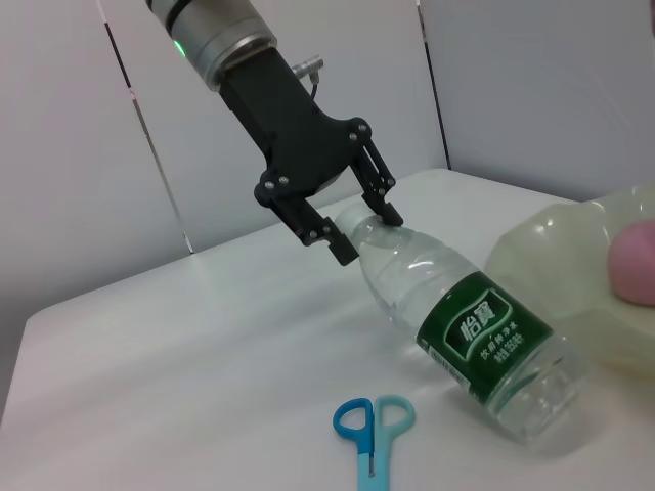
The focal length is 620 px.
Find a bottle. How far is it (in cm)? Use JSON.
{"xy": [504, 355], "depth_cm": 33.6}
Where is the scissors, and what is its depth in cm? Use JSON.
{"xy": [374, 439], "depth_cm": 38.6}
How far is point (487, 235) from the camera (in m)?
0.649
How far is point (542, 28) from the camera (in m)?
0.649
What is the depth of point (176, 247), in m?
0.853
